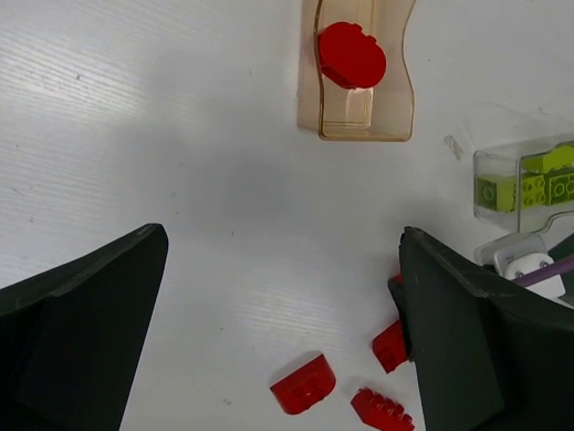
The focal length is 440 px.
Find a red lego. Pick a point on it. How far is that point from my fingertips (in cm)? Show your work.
Where the fingertips would meet: at (275, 236), depth ≈ 14.9 cm
Red lego: at (304, 388), depth ≈ 41.8 cm
Forward = object depth - fingertip depth = 41.8 - 14.9 = 26.9 cm
Right of the fingertips ≈ 1.7 cm
Down from the fingertips ≈ 17.7 cm
Total distance = √(forward² + right² + down²) = √(26.9² + 1.7² + 17.7²) = 32.2 cm
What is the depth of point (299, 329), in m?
0.426
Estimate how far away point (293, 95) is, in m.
0.379
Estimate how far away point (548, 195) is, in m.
0.458
